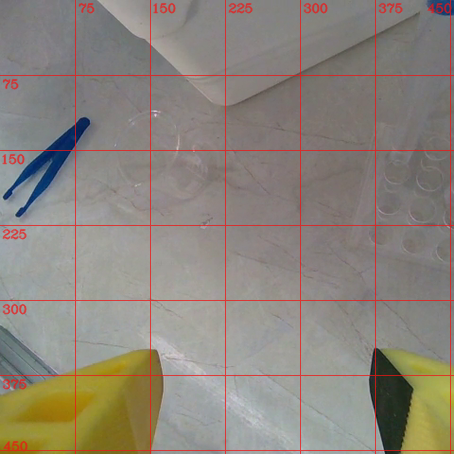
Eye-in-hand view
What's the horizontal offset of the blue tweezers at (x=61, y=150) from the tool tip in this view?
Left by 7.1 inches.
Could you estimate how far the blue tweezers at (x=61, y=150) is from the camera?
12.9 inches.
